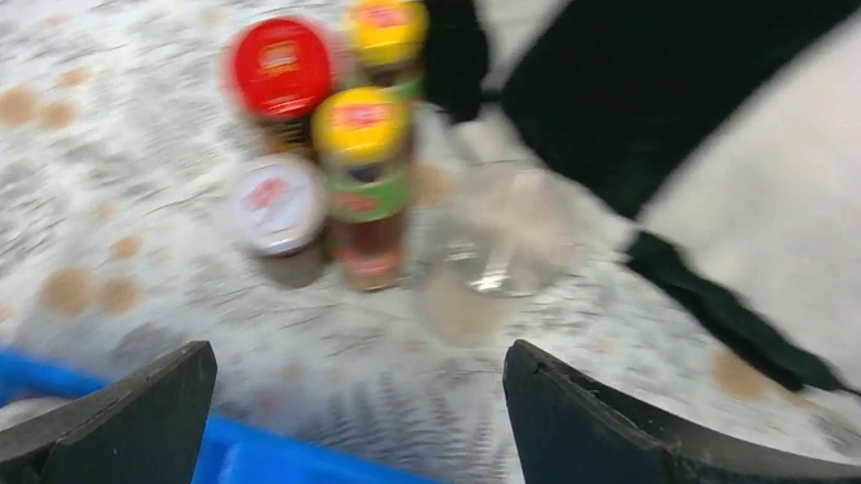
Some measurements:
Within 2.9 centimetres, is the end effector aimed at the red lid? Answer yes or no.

No

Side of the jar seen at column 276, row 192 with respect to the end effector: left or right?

Left

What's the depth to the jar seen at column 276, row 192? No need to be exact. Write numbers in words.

Thirty-three centimetres

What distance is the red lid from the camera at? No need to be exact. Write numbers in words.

Thirty-one centimetres

